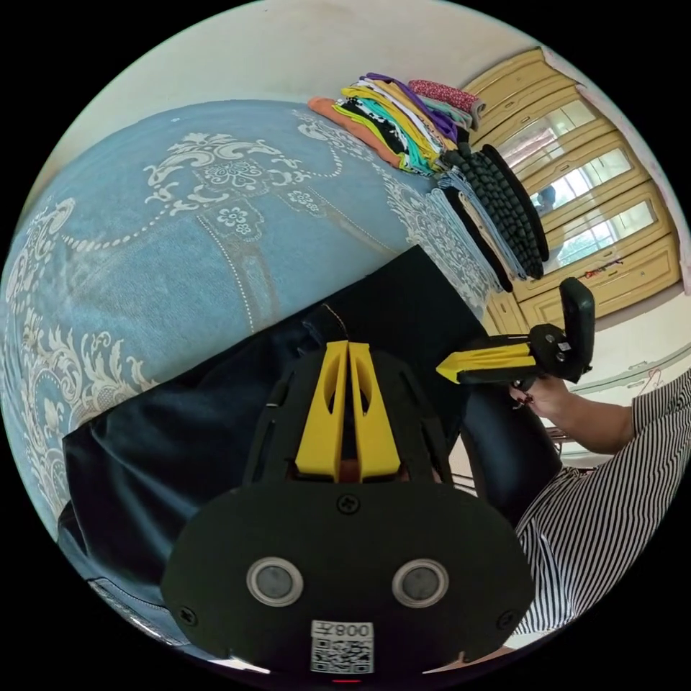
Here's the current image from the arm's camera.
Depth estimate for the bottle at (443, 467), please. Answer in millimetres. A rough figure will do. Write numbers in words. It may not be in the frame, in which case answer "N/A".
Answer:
N/A
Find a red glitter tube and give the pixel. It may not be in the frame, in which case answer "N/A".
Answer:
N/A
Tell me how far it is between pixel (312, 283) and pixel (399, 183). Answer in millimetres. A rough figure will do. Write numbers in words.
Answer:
four hundred forty-five millimetres
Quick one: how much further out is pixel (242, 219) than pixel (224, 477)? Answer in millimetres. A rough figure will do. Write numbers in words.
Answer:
seventy millimetres
